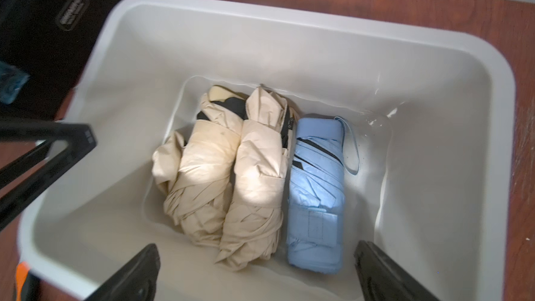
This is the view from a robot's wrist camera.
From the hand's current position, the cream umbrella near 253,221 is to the left.
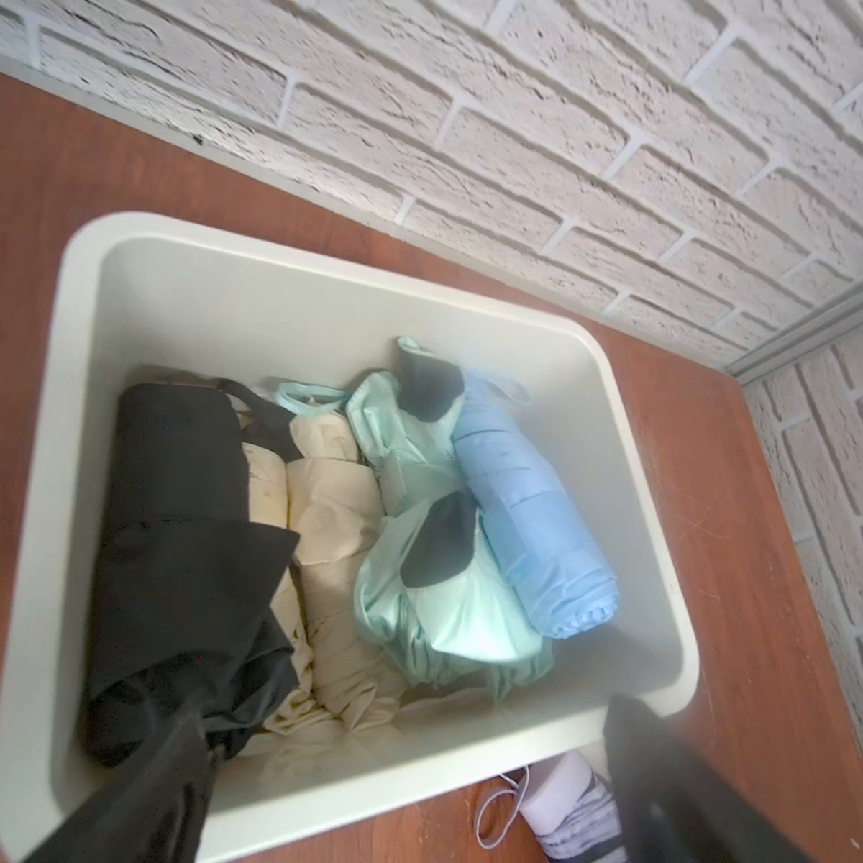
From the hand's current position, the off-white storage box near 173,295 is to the left.
